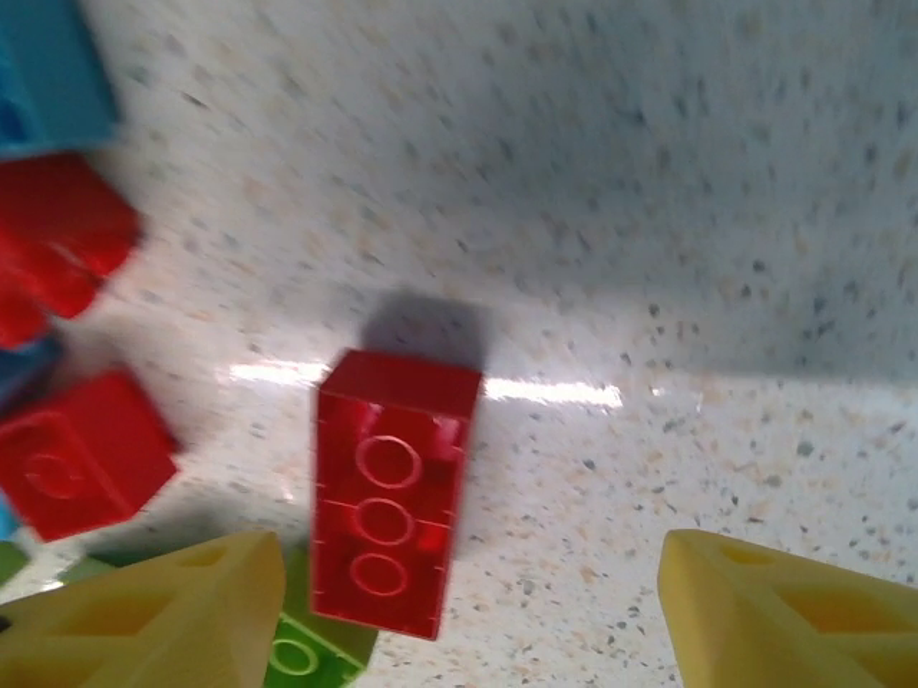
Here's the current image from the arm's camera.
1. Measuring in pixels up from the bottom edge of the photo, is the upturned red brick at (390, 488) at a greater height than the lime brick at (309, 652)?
Yes.
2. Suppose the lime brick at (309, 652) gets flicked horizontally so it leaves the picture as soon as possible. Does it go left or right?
Left.
